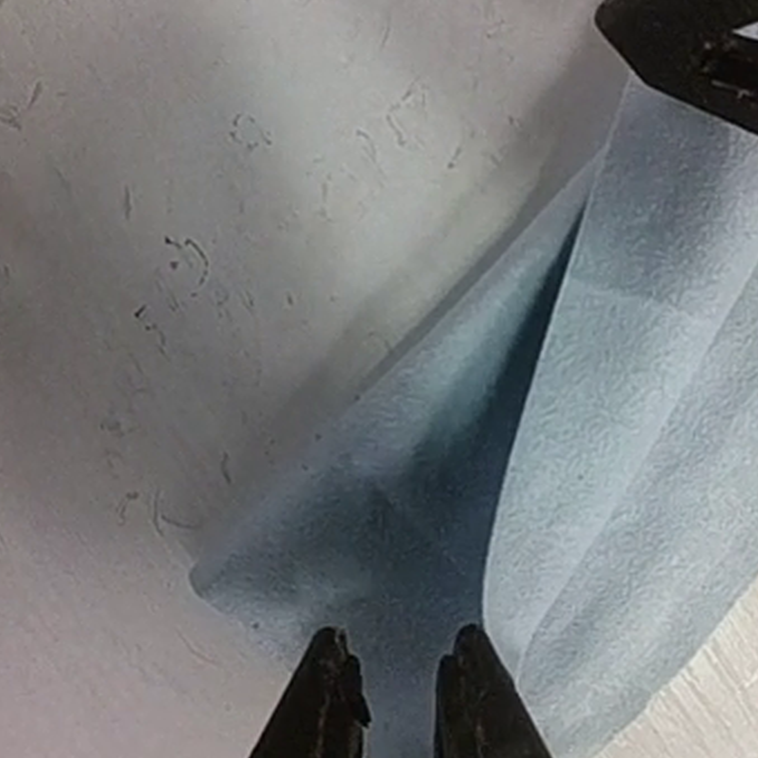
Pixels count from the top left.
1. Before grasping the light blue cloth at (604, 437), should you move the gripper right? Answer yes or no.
Yes
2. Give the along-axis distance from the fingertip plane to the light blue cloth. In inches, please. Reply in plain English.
The axial distance from the jaws to the light blue cloth is 1.0 inches.
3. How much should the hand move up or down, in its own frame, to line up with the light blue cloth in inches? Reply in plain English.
Aligning the fingers with the light blue cloth, as seen in the wrist camera, takes a vertical move of 0.8 inches up.
